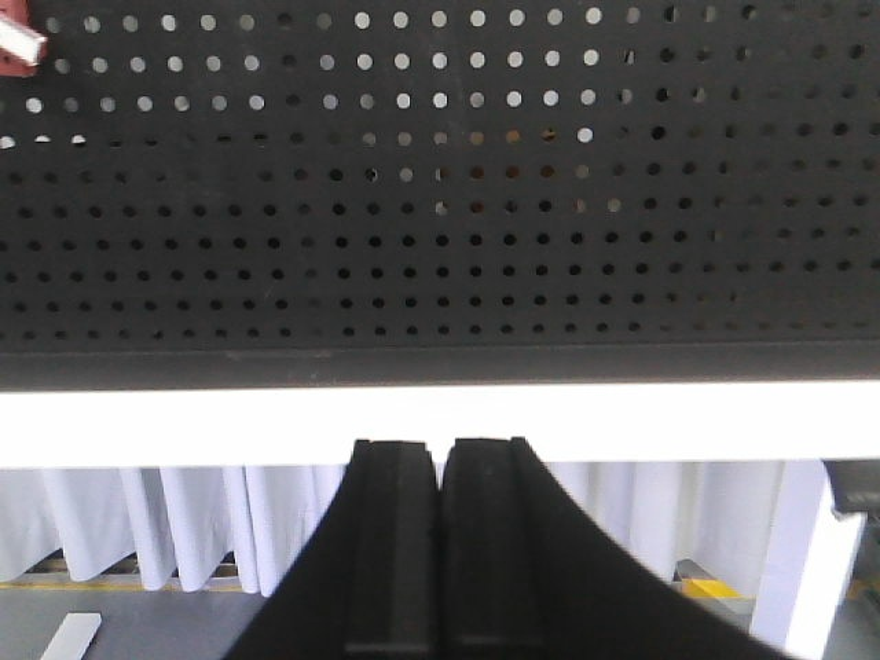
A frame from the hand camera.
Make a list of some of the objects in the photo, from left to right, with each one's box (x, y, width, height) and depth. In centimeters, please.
black perforated panel: [0, 0, 880, 386]; 31.1 cm
black plastic part: [226, 441, 211, 219]; 7.8 cm
black plastic part: [441, 440, 102, 220]; 7.4 cm
black plastic part: [509, 439, 275, 221]; 7.2 cm
black plastic part: [825, 459, 55, 55]; 33.8 cm

